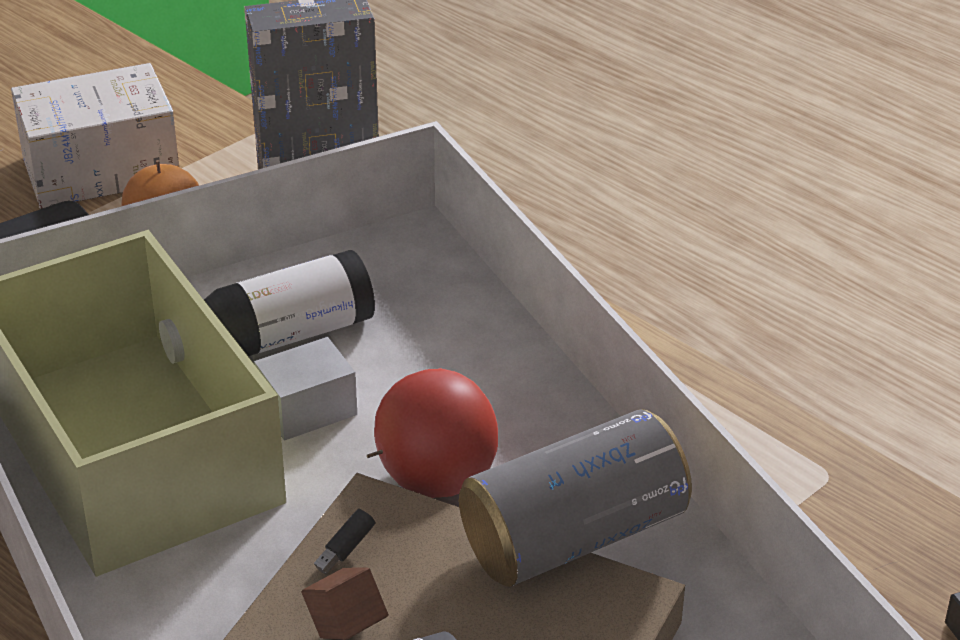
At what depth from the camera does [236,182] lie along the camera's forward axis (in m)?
1.35

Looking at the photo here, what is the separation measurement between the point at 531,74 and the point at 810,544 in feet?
7.99

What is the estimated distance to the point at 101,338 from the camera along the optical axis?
128.8cm

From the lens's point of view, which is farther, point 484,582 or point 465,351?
point 465,351

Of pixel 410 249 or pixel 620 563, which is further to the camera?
pixel 410 249

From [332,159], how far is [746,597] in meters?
0.46

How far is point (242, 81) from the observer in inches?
131.65

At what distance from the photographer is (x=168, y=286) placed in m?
1.25

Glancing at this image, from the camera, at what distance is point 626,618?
106.4 centimetres

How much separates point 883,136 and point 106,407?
7.420 feet

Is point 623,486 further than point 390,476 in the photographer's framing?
No

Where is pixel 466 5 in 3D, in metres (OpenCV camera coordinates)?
(-0.026, -0.607, 3.638)

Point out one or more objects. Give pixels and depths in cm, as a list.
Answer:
- block (310, 386): 121.8 cm
- plug (345, 540): 108.9 cm

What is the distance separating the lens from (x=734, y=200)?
311.5 cm

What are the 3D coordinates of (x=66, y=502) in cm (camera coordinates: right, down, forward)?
(-25.0, 11.0, 114.1)

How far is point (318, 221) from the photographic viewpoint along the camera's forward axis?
1401 millimetres

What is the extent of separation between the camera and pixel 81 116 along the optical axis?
1429mm

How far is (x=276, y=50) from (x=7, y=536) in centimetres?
40.7
